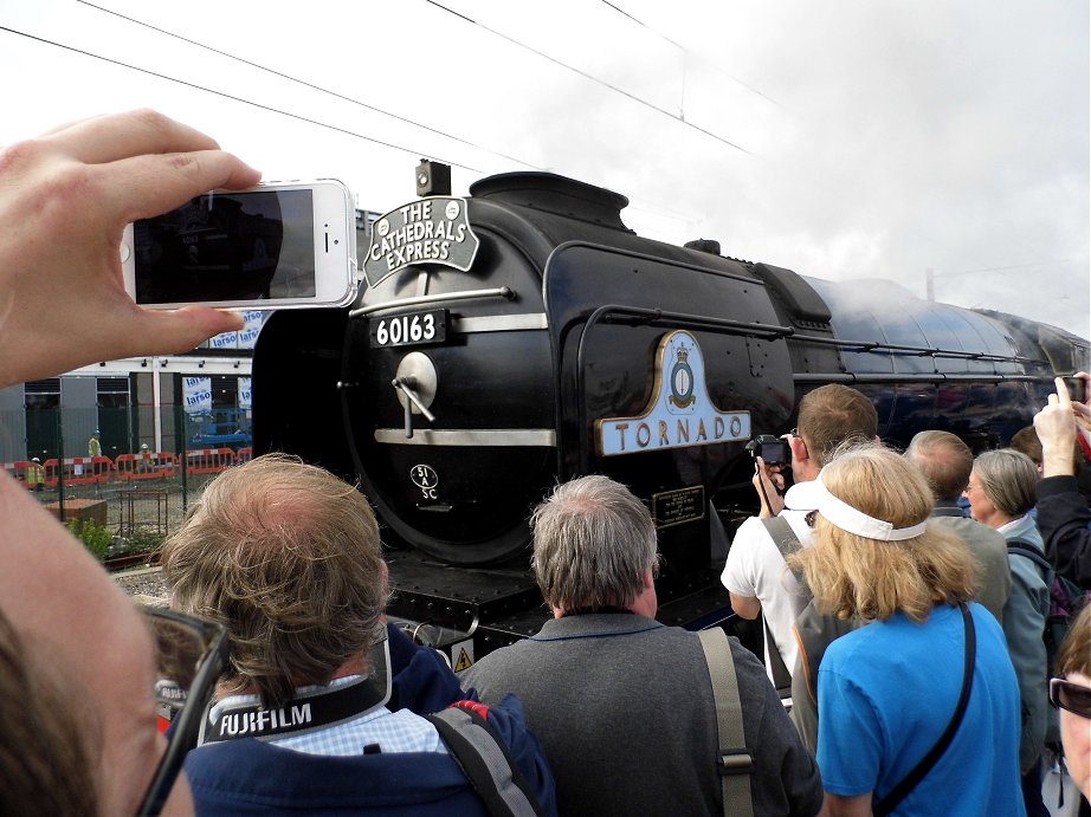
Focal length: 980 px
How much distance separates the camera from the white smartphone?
51.3 cm.
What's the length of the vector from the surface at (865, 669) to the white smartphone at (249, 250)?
44.8 cm.
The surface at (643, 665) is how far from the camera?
58.4 cm.
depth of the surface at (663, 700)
57.5 cm.
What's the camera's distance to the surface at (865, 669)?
62.1 cm.
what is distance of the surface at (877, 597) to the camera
64.2 cm.
